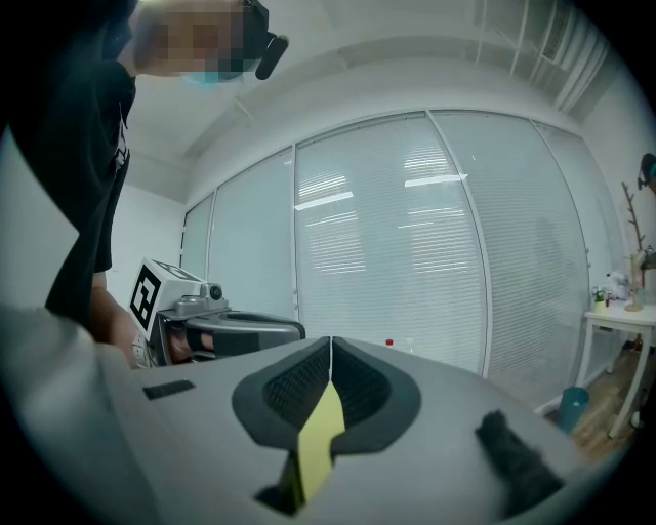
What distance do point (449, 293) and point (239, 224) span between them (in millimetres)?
1636

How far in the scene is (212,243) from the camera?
4.650 feet

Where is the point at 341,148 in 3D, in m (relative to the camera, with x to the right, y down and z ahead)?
(0.089, -0.811, 0.972)

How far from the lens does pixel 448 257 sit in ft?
2.222

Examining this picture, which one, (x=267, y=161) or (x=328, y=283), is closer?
(x=328, y=283)

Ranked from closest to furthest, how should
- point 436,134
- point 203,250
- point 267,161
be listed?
point 436,134, point 267,161, point 203,250

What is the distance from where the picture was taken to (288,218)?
1072 mm

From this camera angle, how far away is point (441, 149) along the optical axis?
705 millimetres

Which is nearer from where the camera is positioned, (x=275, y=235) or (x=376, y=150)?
(x=376, y=150)

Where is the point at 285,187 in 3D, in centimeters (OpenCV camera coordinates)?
(-34.6, -57.7, 112.7)

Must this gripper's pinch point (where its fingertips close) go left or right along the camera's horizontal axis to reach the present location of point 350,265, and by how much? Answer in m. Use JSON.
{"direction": "right", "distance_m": 0.125}

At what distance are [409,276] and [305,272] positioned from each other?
0.612 m

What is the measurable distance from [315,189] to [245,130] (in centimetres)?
168.5

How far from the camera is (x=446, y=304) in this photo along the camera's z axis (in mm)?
663

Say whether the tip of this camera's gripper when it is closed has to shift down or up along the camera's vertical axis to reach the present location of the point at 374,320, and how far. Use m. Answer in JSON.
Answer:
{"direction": "down", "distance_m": 0.277}

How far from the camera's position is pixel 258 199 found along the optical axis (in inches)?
48.06

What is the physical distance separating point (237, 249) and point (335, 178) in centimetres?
100.3

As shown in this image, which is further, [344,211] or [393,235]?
[344,211]

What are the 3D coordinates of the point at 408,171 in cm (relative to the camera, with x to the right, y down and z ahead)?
(46.7, -52.5, 78.5)

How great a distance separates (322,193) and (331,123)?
0.702 m

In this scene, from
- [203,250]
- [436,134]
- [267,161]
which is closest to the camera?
[436,134]

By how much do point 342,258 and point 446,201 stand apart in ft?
2.196

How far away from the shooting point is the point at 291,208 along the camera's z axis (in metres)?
1.069

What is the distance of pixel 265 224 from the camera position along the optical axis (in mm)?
1147

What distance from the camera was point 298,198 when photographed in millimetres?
1063

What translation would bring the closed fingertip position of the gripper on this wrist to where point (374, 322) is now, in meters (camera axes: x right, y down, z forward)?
(0.255, 0.288, 0.693)

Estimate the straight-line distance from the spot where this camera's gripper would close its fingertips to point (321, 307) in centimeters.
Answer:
85.0
